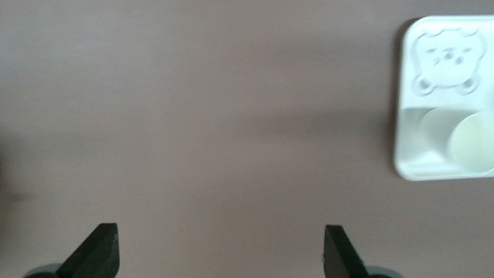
Robot, how far up or down in your own frame do you need to shift to line up with the cup @ x=473, y=139?
7 millimeters up

Left/right offset of the cup @ x=473, y=139 with respect to the end effector?
284 millimeters to the right

how far in front of the tool tip is the cup @ x=473, y=139, along the approach
Approx. 251 millimeters

